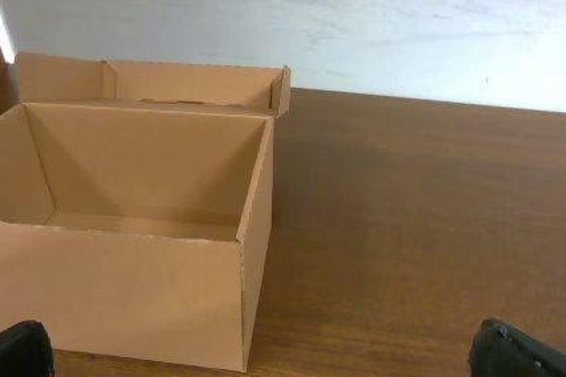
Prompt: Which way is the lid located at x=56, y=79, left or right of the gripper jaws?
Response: Hmm, left.

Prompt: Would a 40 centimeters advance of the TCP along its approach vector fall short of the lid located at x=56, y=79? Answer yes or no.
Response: No.

